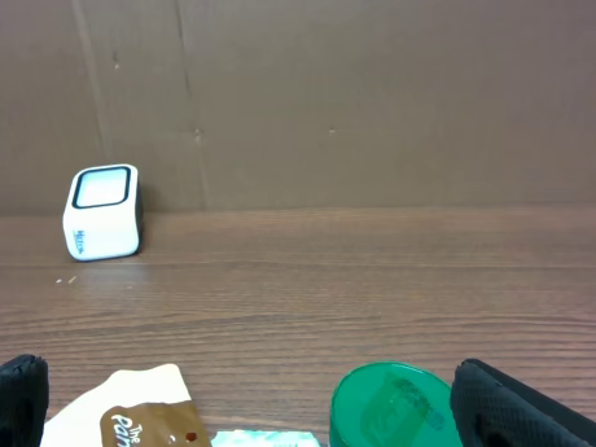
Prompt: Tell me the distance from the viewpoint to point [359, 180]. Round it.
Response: Estimated at 61 centimeters.

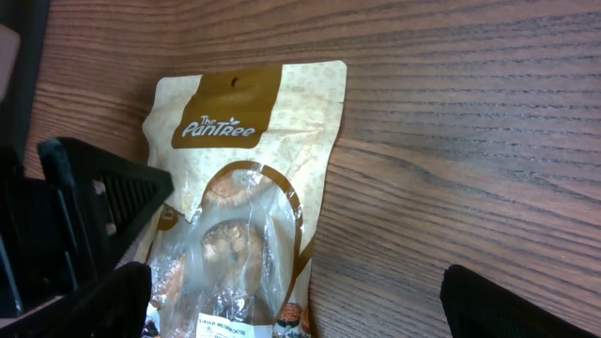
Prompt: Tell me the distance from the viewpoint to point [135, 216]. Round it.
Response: Estimated at 17 centimeters.

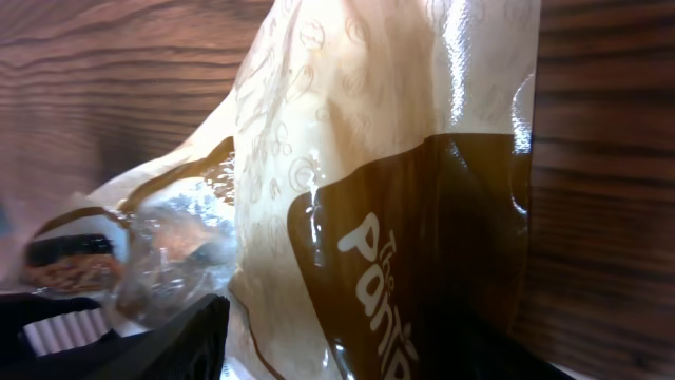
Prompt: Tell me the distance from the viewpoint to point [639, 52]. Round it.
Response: Estimated at 6 centimeters.

